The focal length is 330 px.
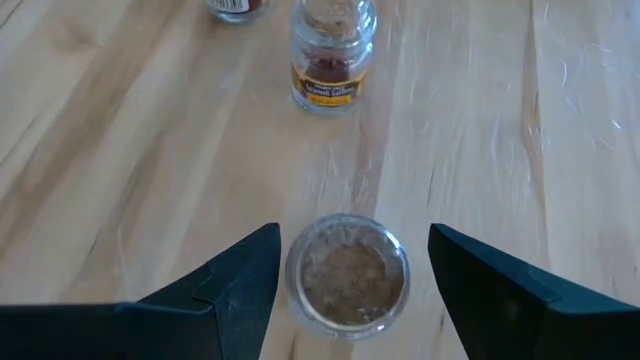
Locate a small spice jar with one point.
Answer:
(348,272)

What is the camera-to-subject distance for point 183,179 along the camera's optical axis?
0.537 ft

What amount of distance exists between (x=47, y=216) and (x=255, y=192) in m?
0.099

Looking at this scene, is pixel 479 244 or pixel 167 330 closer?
pixel 167 330

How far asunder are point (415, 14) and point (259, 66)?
11.3cm

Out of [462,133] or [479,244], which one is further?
[462,133]

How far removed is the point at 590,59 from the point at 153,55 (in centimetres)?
27.8

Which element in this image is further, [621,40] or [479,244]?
[621,40]

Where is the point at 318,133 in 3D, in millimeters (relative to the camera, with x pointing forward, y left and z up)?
(178, 4, 27)

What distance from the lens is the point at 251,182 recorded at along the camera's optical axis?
165 millimetres

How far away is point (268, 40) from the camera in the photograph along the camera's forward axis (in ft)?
0.664

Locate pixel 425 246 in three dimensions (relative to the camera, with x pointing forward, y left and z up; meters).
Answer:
(0.157, -0.049, -0.031)

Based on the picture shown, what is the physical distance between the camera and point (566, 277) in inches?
6.09

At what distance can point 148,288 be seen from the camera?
143 mm

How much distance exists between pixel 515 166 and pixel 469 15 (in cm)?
11.5

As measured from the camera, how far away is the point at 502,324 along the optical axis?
0.068 meters

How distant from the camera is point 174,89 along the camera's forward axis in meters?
0.184

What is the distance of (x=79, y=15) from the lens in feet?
0.664
